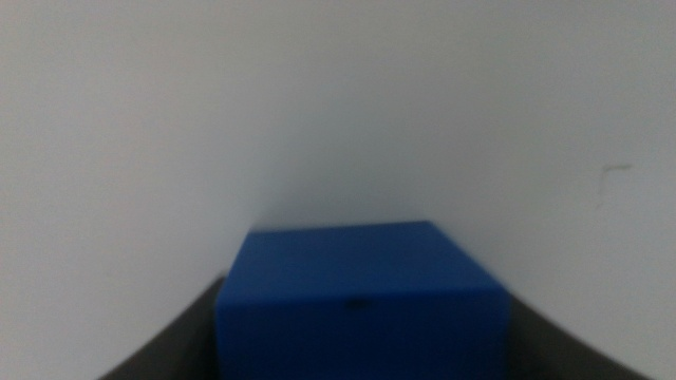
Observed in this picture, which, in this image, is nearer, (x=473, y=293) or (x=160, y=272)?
(x=473, y=293)

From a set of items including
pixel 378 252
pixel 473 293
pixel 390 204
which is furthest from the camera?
pixel 390 204

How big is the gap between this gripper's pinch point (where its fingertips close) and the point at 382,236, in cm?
2.3

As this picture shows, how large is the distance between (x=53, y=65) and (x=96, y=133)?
0.82 inches

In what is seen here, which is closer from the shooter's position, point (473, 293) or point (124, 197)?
point (473, 293)

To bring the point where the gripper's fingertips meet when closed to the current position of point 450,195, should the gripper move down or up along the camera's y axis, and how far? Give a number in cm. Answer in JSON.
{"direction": "up", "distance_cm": 2.9}

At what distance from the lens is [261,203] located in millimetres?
137

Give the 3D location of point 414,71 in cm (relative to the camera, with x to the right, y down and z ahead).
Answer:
(2.2, -3.4, 13.6)

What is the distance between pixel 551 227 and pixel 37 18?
0.16 meters

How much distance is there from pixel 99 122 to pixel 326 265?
75mm

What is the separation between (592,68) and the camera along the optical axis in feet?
0.46

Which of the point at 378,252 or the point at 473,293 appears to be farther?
the point at 378,252

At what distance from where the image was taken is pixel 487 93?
139mm

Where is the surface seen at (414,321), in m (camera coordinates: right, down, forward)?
(0.015, 0.026, 0.093)

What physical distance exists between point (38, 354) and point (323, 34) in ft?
0.40

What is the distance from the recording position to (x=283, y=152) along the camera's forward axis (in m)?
0.14

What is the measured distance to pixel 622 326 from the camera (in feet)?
0.49

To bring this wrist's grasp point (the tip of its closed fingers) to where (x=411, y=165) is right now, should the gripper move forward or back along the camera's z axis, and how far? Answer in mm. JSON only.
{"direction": "forward", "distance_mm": 20}

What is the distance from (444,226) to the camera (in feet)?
0.46

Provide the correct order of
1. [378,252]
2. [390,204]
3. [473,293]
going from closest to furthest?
[473,293] < [378,252] < [390,204]

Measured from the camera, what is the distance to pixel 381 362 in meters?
0.09

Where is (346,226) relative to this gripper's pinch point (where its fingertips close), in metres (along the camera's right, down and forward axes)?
(-0.001, -0.020, 0.021)

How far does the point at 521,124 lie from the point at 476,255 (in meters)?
0.04

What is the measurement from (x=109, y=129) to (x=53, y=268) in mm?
43

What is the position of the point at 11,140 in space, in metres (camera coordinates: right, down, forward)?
(-0.089, -0.013, 0.130)

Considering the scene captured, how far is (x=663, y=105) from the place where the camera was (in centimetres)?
14.2

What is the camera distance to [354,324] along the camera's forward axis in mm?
92
